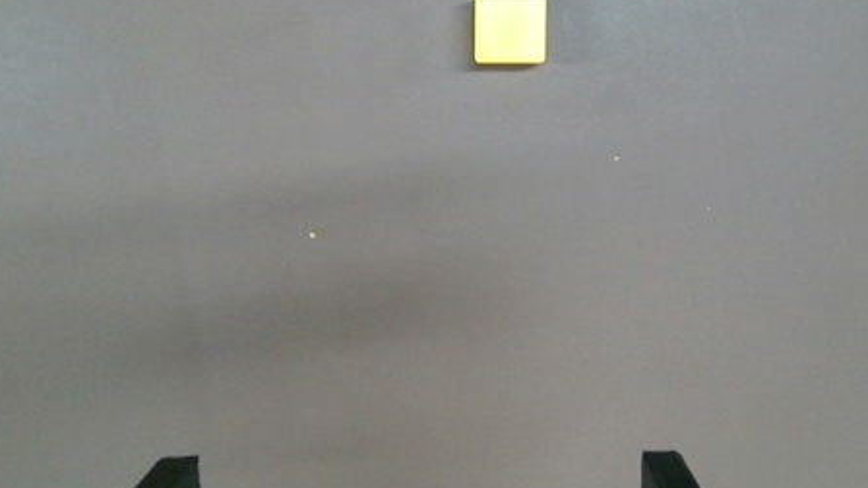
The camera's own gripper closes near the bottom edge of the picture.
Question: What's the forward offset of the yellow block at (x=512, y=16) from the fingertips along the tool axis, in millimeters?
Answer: Approx. 377 mm.

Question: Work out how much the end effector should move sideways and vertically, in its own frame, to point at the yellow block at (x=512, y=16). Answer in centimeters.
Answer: Move the gripper 4.3 cm to the right and 14.1 cm up.

